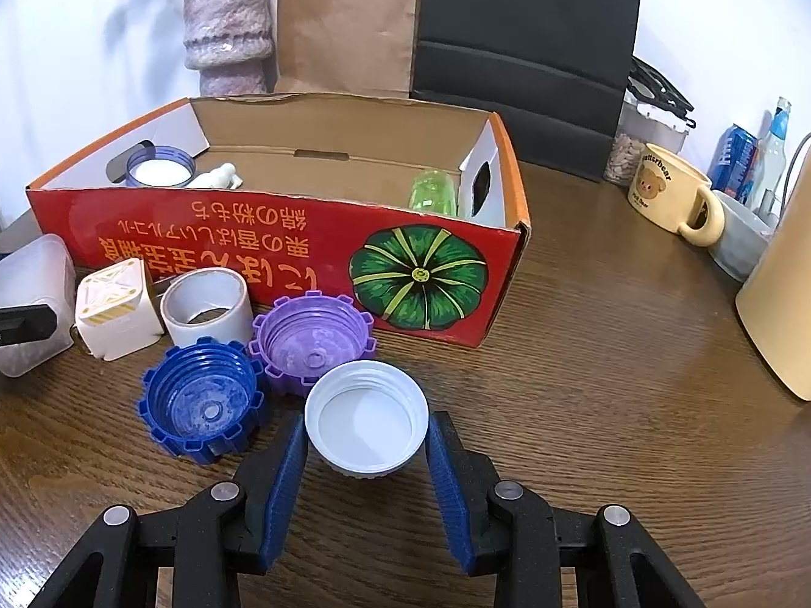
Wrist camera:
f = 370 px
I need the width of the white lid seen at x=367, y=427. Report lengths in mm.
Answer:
39 mm
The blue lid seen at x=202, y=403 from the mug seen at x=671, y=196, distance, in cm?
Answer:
45.7 cm
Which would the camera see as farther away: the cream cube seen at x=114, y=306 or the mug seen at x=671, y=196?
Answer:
the mug
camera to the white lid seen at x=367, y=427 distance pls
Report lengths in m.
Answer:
0.115 m
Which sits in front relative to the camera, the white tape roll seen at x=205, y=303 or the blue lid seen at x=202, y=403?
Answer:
the blue lid
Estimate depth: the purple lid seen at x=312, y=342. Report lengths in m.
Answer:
0.162 m
